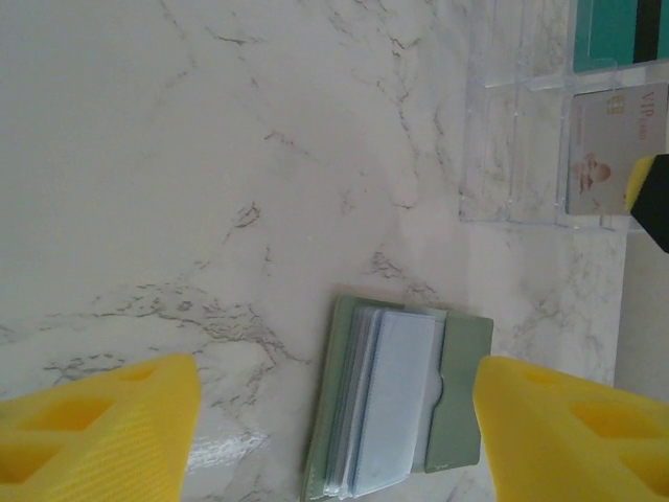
1. Is the gap between the fingertips and the teal credit card smaller than 20 centimetres? Reply YES or NO.
NO
